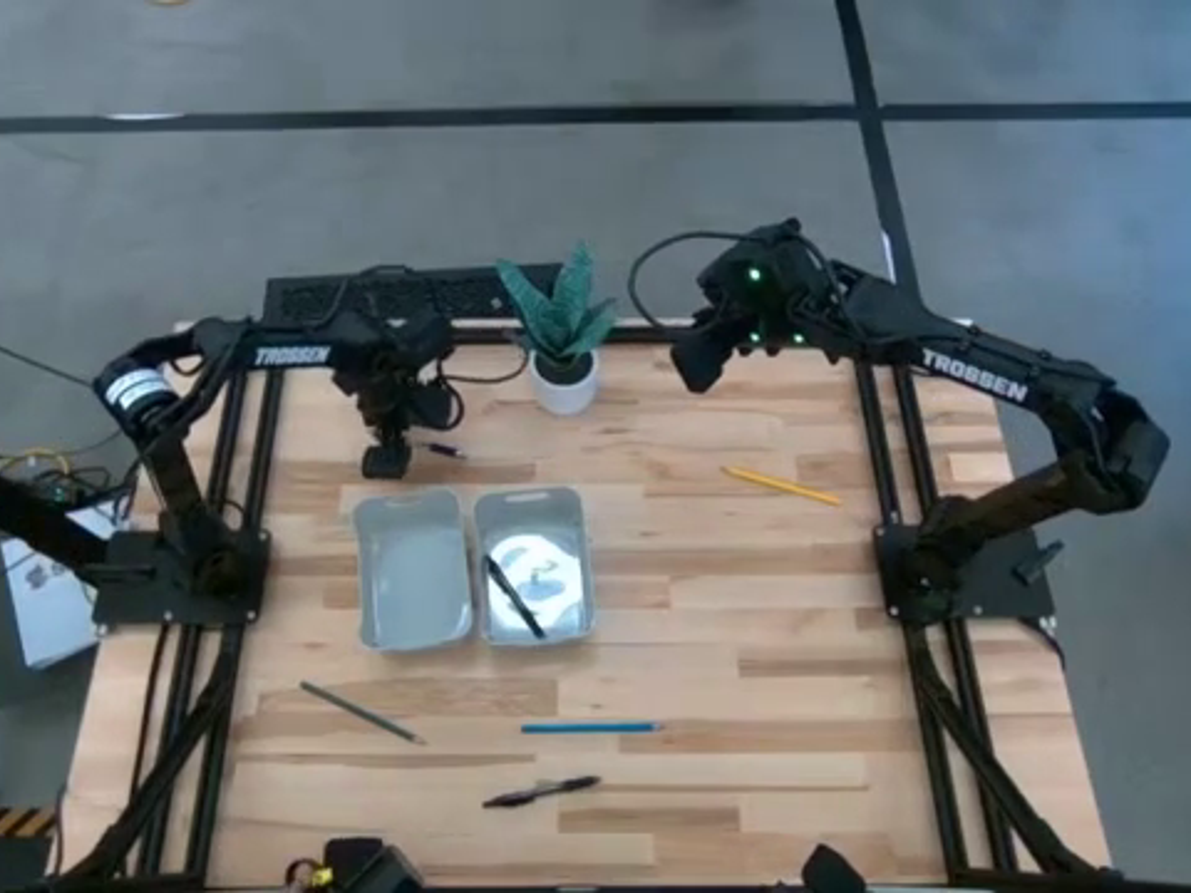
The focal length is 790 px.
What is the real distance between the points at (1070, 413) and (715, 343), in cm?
34.4
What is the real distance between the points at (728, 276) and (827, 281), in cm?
11.3
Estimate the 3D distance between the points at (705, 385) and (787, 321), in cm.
11.3
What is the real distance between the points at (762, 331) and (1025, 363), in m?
0.246
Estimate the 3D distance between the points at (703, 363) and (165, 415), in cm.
53.2
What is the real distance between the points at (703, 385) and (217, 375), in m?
0.490
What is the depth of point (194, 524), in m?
0.882
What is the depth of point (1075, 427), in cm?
65.8
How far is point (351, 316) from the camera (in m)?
0.895
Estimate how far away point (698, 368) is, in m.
0.850
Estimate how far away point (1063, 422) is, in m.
0.663
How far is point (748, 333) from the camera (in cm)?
84.6
